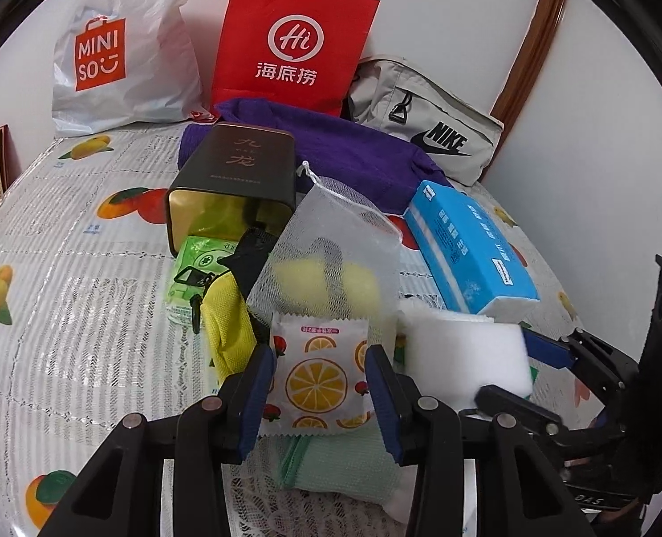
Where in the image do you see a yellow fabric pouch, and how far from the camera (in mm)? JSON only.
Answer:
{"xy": [228, 325], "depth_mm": 112}

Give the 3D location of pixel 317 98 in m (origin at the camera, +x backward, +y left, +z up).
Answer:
(-0.397, 0.019, 0.287)

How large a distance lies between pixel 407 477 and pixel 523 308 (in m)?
0.181

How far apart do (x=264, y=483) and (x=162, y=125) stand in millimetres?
439

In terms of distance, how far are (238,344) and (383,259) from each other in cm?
10.8

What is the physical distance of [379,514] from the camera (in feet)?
0.330

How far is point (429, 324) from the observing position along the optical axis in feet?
0.500

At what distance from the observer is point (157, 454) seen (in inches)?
2.18

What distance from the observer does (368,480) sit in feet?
0.343

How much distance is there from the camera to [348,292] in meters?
0.157

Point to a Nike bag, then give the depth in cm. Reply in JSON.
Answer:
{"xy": [428, 120], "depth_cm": 42.0}

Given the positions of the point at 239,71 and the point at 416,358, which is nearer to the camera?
the point at 416,358

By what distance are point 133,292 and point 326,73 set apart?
42.1 cm

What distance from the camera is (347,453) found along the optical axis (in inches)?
4.45

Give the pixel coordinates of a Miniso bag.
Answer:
(121, 58)

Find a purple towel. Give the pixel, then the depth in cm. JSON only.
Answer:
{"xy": [348, 156], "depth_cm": 37.5}

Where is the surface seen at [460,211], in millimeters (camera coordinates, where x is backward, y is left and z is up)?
(-243, -126, 56)

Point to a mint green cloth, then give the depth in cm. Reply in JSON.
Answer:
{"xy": [343, 462], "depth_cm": 10.9}

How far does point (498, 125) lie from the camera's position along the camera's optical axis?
46.5 cm

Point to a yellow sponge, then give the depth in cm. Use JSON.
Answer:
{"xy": [330, 267], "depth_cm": 15.6}

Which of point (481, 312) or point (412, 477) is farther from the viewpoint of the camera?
point (481, 312)

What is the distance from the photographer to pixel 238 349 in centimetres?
11.2

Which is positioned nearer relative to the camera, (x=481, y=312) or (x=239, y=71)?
(x=481, y=312)
